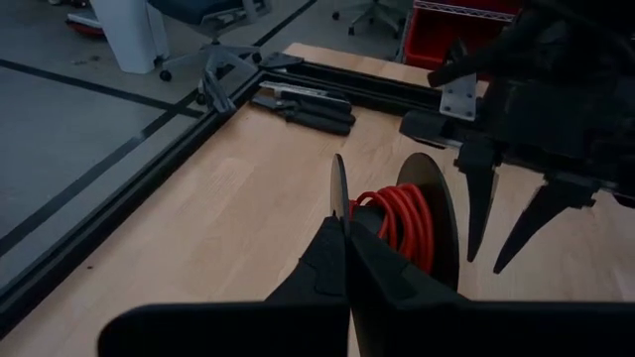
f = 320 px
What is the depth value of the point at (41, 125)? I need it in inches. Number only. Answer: 65.3
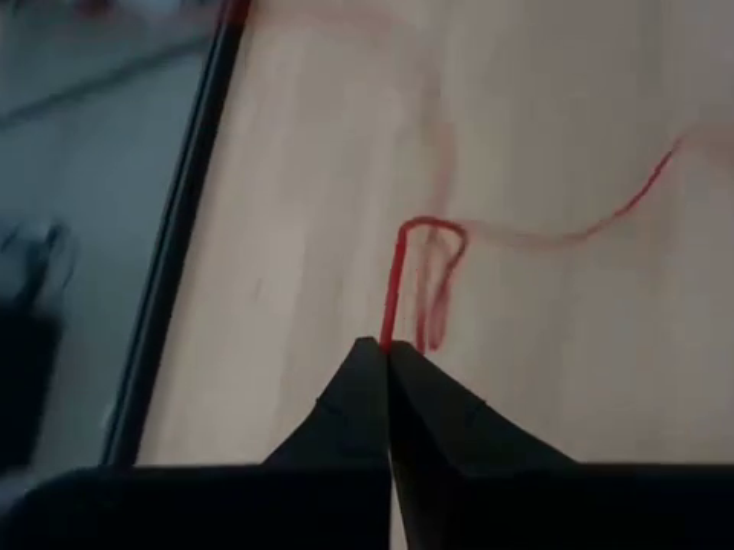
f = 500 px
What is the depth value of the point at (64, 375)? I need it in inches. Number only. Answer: 70.4
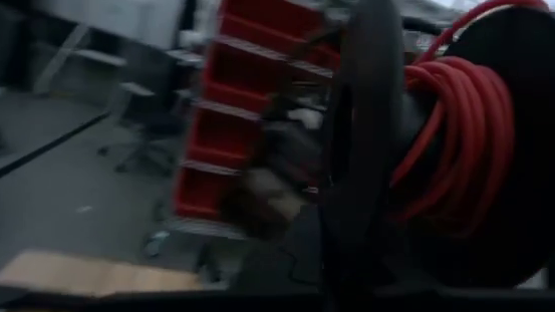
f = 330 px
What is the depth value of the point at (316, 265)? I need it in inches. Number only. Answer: 2.6
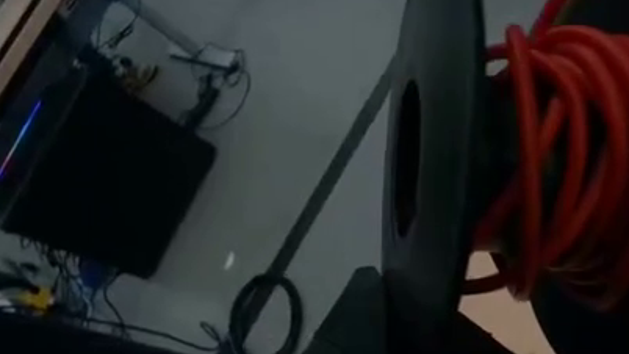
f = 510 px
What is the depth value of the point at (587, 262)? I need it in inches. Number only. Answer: 3.3
